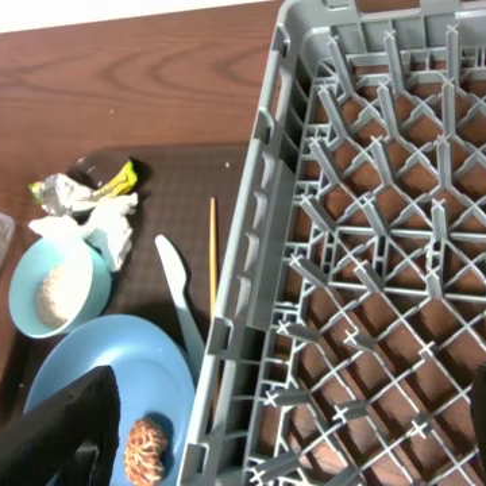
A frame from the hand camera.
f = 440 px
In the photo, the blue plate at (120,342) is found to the left of the gripper.
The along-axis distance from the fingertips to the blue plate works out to thirty centimetres.
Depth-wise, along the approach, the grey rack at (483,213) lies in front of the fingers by twenty-nine centimetres.
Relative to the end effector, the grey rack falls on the right.
